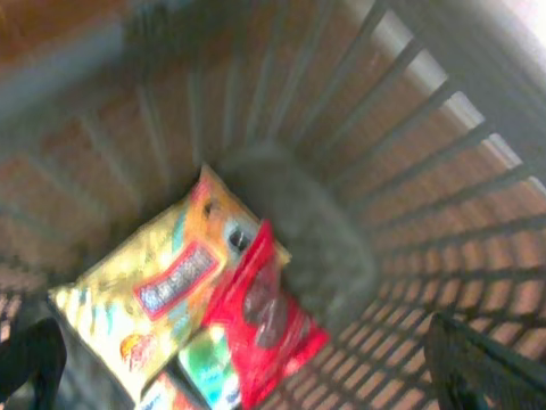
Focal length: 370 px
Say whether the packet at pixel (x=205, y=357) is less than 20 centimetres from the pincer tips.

no

